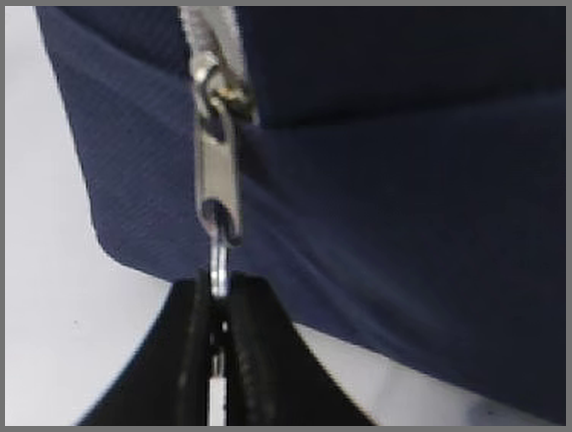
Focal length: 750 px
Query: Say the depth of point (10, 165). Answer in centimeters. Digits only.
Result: 24.5
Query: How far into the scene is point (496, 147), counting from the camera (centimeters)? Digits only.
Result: 10.2
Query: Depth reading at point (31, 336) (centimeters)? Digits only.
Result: 20.8
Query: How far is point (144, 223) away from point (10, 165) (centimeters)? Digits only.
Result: 10.0
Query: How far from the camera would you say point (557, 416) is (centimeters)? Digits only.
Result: 15.7
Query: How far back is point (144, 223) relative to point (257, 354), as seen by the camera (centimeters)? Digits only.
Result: 7.5
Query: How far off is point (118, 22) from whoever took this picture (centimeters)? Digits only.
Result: 11.3
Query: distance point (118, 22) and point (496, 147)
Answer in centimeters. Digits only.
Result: 5.9
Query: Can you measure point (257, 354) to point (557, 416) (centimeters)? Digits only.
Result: 8.8
